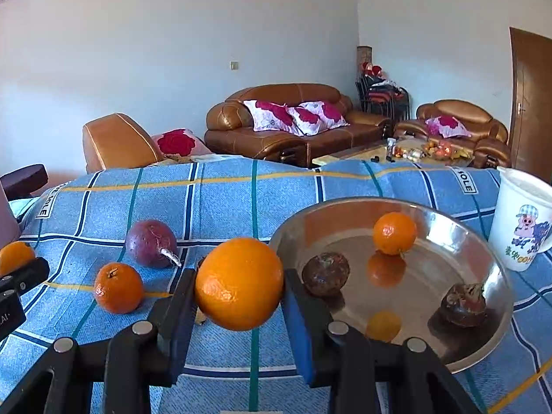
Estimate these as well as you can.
Query: If someone meant to list the small yellow fruit @ 239,285 and the tangerine @ 394,232 from left to right but mistakenly went right to left, which would they name first, the tangerine @ 394,232 or the small yellow fruit @ 239,285?
A) the small yellow fruit
B) the tangerine
Result: B) the tangerine
Query: Tallying items from right to left across the image, does the tangerine @ 394,232 get tallied before the small yellow fruit @ 239,285?
A) yes
B) no
Result: A) yes
Query: Would an on-camera flash light the tangerine @ 394,232 less strongly than the small yellow fruit @ 239,285?
A) yes
B) no
Result: A) yes
